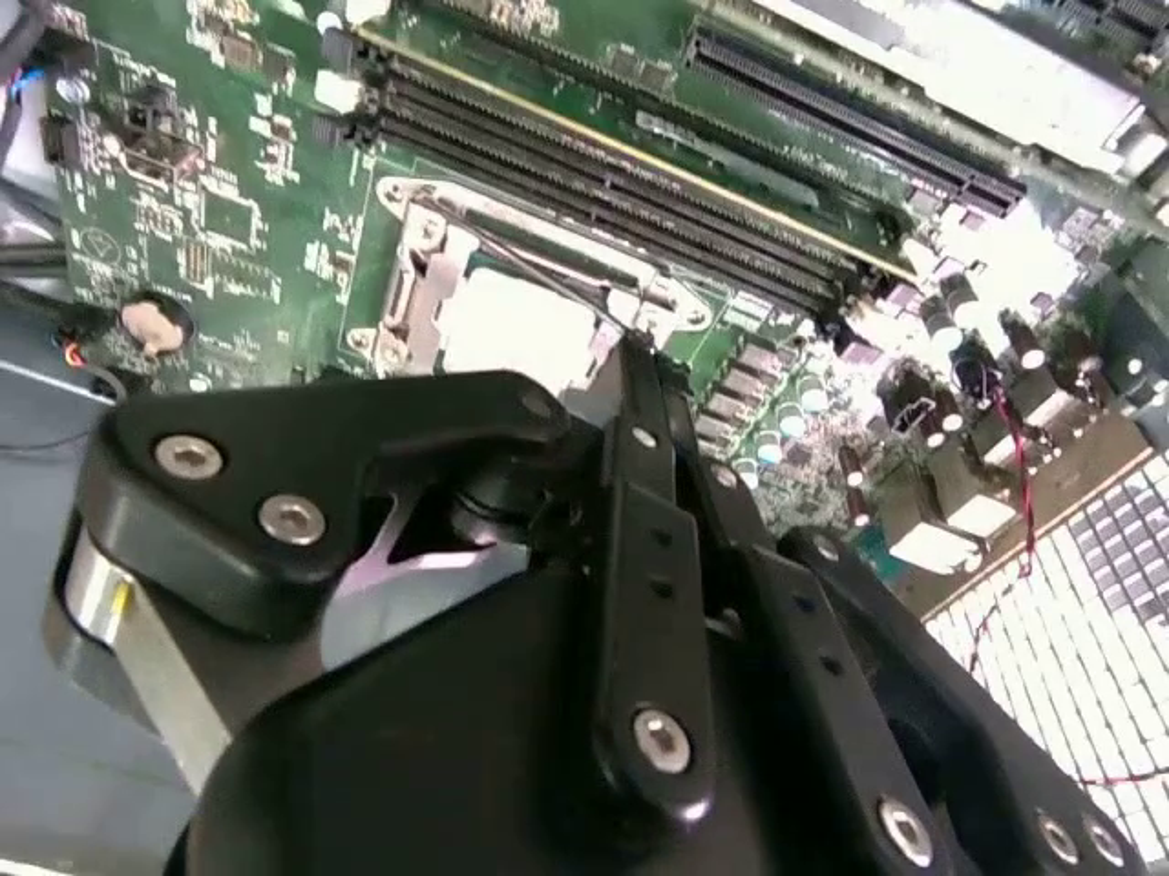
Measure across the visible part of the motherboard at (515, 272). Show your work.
True size ≈ 31.7 cm
Edge pixels: (70, 272), (1127, 272)
Apparent size = 1127 - 70 = 1057 px
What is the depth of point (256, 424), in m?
0.081
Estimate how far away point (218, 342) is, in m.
0.247
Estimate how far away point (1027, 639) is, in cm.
20.5
